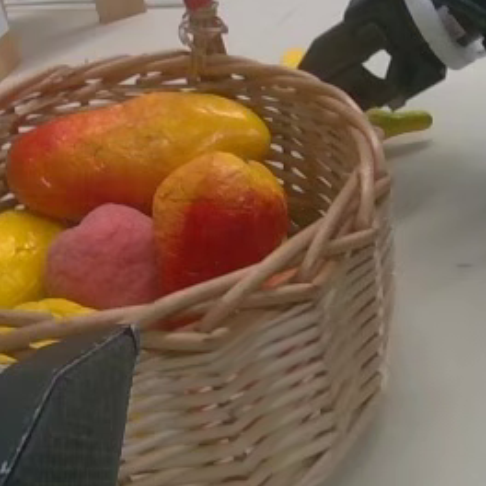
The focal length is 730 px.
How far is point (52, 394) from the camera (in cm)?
7.3
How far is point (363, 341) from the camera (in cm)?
25.6
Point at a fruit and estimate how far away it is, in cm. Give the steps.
Pixel: (78, 162)
Edges: (13, 189), (262, 122)
Size in pixels = √((262 − 13)² + (189 − 122)²) = 258 px
Real size ≈ 11.1 cm
Depth = focal length × real size / size in pixels = 730 × 11.1 / 258 = 31.4 cm
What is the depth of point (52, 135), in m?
0.306
